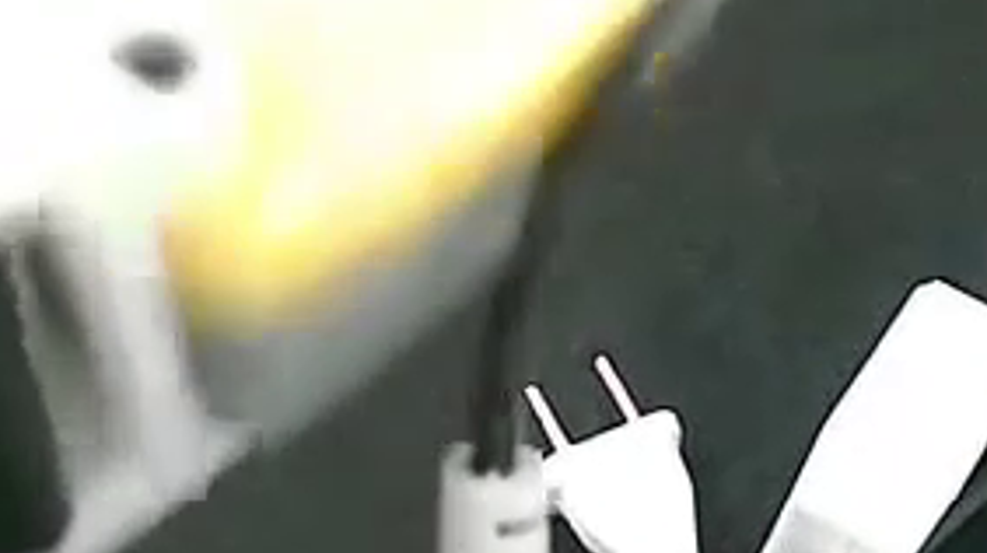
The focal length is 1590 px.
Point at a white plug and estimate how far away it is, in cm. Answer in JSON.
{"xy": [897, 446], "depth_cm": 22.9}
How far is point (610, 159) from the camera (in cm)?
27.7
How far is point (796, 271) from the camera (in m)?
0.269
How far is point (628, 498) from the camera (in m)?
0.242
